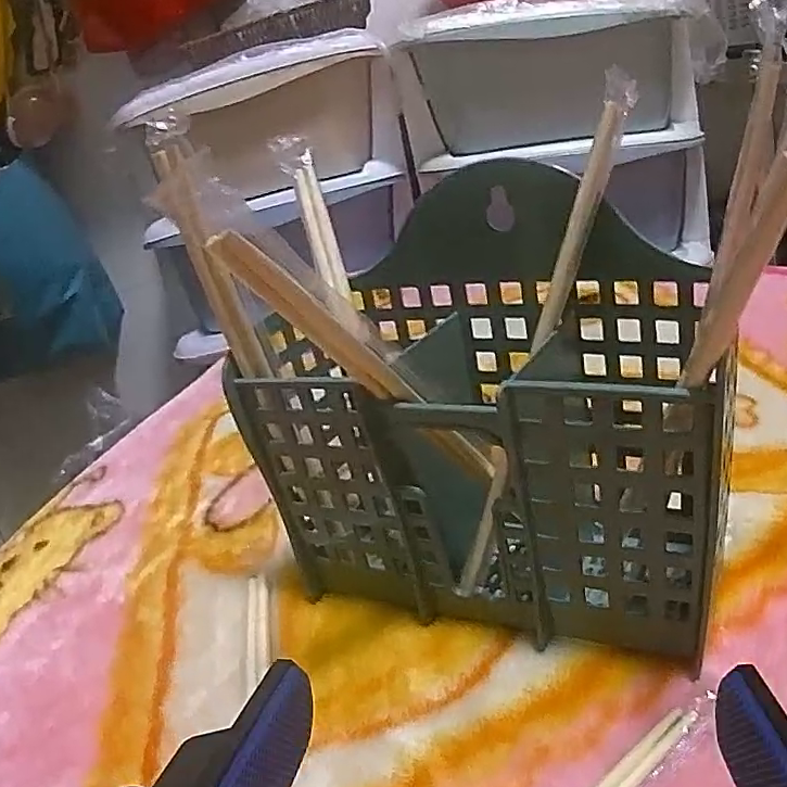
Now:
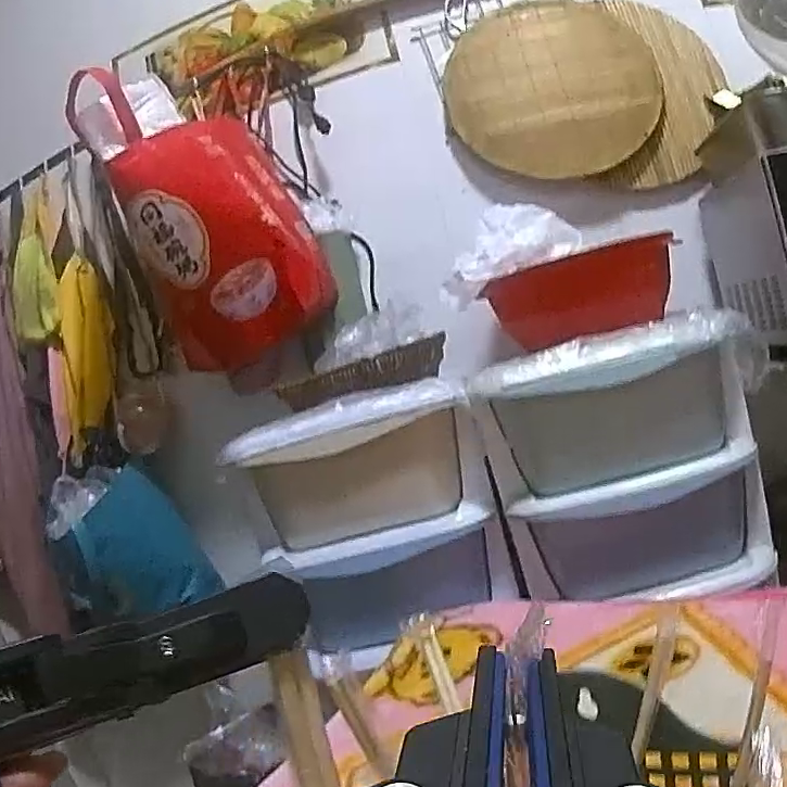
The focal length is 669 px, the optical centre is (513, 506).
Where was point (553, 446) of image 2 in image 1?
[476, 101]
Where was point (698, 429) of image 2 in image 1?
[641, 104]
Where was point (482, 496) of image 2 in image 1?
[393, 155]
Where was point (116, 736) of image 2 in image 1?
[0, 470]
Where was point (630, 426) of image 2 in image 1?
[565, 87]
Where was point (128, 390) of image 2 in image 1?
[23, 85]
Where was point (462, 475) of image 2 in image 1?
[373, 132]
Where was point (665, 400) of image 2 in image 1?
[608, 66]
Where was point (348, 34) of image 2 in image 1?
out of view
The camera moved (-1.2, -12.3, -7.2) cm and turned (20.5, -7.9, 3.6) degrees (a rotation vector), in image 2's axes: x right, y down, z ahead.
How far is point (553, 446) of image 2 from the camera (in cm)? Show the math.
Match in image 1: (476, 101)
Lens distortion: too large to triangulate
Estimated depth ≈ 83.8 cm
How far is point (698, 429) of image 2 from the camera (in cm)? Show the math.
Match in image 1: (641, 104)
Lens distortion: too large to triangulate
Estimated depth ≈ 83.1 cm
